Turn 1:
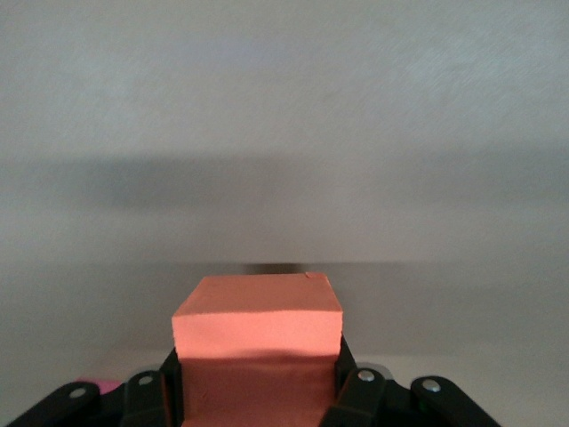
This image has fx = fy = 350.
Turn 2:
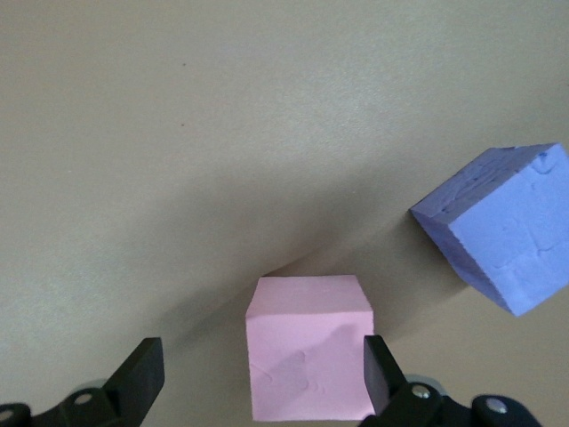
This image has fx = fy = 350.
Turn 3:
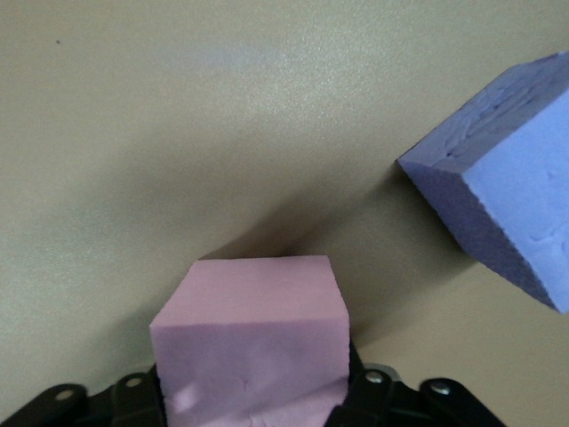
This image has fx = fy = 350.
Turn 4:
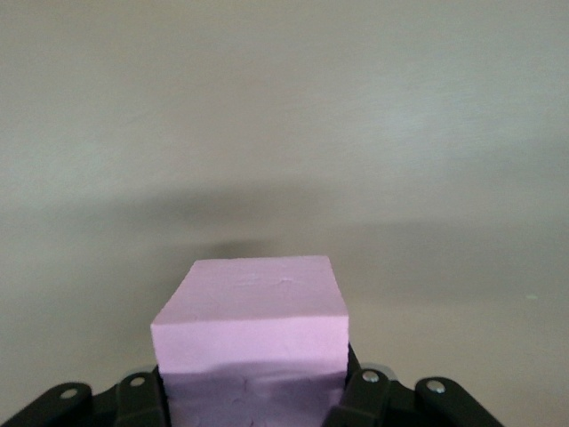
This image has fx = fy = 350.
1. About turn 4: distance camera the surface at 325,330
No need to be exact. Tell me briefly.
Approximately 4 in.
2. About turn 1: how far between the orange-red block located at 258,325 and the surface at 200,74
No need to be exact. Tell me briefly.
About 5 in apart.
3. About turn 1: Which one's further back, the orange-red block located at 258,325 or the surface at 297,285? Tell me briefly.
The surface at 297,285 is further.
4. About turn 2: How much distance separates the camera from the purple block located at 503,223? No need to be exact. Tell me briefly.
6 in from the camera.
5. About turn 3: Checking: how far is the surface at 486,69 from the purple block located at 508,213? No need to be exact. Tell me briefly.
Around 3 in, point to point.
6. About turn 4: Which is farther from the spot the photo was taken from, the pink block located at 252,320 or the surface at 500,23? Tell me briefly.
the surface at 500,23
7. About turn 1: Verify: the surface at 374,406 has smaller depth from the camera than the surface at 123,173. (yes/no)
Yes
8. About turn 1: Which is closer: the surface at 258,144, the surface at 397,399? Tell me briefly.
Pretty sure it's the surface at 397,399.
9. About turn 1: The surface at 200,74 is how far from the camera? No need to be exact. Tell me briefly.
Close to 7 in.
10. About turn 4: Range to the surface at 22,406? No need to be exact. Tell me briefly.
I'd estimate 13 in.
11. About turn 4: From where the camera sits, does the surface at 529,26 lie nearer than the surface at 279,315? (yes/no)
No
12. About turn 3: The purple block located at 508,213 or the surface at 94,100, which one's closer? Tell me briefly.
Going with the purple block located at 508,213.
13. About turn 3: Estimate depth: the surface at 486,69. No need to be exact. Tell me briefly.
Its depth is about 6 in.
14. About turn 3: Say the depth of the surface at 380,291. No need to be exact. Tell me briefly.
7 in from the camera.
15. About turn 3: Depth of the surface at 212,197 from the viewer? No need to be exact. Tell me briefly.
It's 6 in away.
